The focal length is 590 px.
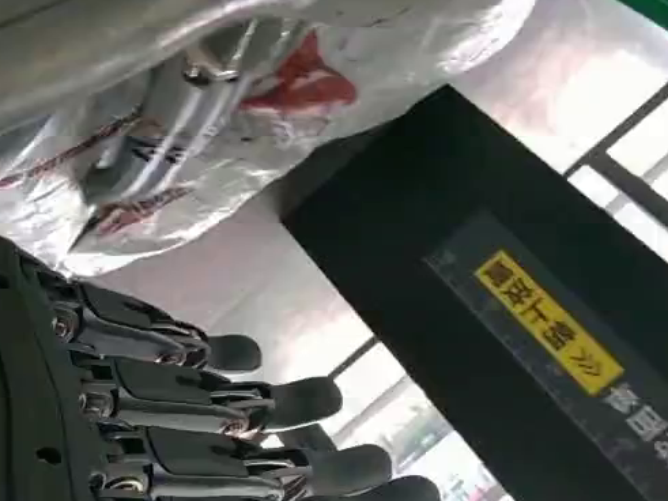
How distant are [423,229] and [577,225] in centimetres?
9.3

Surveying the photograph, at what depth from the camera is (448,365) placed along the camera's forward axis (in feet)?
1.17

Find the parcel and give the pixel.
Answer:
[299,90]

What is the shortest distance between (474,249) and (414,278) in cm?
4.2

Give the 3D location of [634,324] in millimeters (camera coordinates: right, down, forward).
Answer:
(166, 41, 330)

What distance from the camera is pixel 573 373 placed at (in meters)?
0.33

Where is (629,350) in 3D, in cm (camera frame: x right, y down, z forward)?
(16.1, 5.5, 32.6)

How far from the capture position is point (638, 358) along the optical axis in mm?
323

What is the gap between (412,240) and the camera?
39.3 cm

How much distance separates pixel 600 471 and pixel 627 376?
0.174 ft

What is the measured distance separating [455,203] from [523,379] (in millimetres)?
120

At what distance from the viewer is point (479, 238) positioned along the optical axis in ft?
1.24

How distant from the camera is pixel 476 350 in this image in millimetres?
354

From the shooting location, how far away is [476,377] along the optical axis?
0.35 m

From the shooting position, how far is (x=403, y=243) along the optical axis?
0.40 metres
